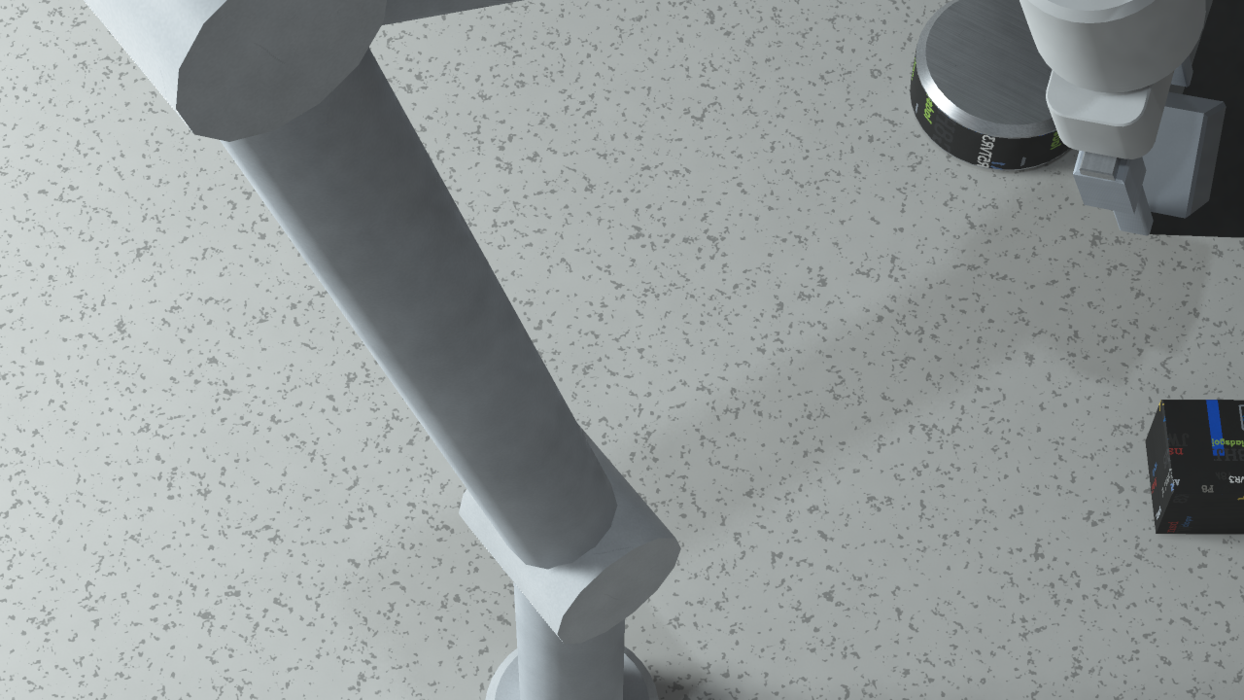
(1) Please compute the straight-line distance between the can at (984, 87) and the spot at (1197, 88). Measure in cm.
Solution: 12.3 centimeters
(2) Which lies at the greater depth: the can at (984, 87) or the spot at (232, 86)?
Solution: the can at (984, 87)
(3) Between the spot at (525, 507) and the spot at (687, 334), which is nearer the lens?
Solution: the spot at (525, 507)
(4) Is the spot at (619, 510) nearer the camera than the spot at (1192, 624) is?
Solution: yep
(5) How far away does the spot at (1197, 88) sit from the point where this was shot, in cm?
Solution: 113.3 centimeters
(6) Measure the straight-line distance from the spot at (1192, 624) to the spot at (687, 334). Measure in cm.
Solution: 25.3 centimeters
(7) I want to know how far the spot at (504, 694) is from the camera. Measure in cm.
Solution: 107.5 centimeters
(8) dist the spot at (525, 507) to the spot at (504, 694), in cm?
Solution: 24.0 centimeters
